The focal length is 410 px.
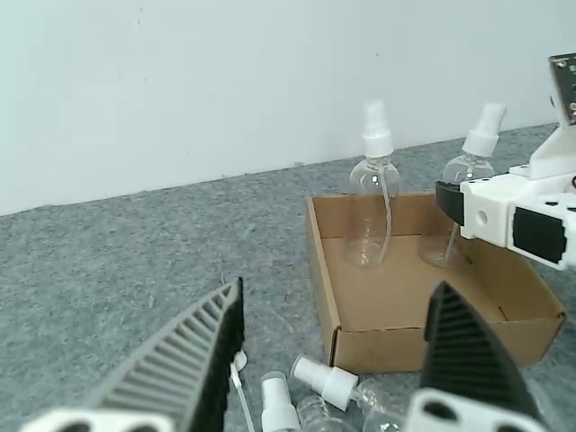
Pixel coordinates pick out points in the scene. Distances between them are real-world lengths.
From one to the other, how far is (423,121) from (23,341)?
0.519 metres

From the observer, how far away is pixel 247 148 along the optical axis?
1.651 feet

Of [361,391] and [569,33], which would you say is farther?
[569,33]

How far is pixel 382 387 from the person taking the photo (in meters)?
0.280

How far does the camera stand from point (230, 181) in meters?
0.506

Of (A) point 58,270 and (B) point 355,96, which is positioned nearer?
(A) point 58,270

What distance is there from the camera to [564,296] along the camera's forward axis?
0.343 meters

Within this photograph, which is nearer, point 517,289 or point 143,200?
point 517,289

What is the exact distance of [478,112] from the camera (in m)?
0.586

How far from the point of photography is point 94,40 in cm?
38.9

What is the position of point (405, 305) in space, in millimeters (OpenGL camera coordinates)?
(98, -73, -339)

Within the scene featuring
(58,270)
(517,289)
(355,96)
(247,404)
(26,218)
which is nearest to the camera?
(247,404)

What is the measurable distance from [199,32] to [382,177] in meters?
0.243

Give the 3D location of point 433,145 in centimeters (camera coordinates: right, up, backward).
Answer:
(21.0, 10.3, -58.4)

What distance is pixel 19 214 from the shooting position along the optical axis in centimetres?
44.5

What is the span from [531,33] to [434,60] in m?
0.147

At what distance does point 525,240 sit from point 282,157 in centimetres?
33.5

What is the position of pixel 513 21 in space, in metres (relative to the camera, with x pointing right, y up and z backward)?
(0.291, 0.252, -0.523)

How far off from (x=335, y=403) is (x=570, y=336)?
19.6 centimetres

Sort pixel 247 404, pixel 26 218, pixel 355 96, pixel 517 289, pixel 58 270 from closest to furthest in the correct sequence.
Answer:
1. pixel 247 404
2. pixel 517 289
3. pixel 58 270
4. pixel 26 218
5. pixel 355 96

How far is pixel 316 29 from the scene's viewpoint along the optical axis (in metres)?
0.451

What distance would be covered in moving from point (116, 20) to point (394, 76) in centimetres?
32.4

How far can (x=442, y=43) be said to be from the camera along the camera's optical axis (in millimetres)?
510
